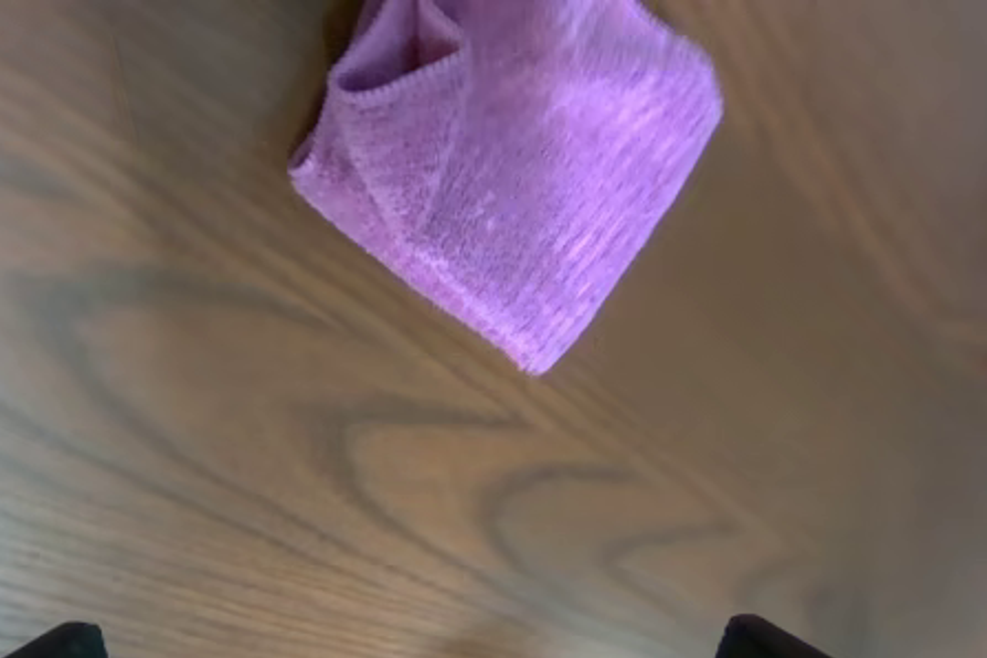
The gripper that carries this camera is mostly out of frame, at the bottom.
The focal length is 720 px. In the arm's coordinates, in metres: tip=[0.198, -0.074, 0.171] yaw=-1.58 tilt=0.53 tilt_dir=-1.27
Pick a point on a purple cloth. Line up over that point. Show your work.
Purple cloth: pixel (497, 153)
Where the gripper would land: (135, 356)
Error right in the picture ≈ 0.128 m
Error up in the picture ≈ 0.070 m
Picture right, in the arm's axes = (cos(yaw), sin(yaw)) = (cos(-1.58), sin(-1.58)) = (-0.009, -1.000)
Picture up, in the arm's axes = (-sin(yaw), cos(yaw)) = (1.000, -0.009)
Move = error right × picture right + error up × picture up = 0.128 × (-0.009, -1.000) + 0.070 × (1.000, -0.009) = (0.069, -0.129) m
Goal = tip + move = (0.198, -0.074) + (0.069, -0.129) = (0.267, -0.203) m
Length of the move = √(0.069² + (-0.129)²) = 0.146 m
Lined up before the move (within 0.02 m)? 0.146 ≥ 0.02, so no
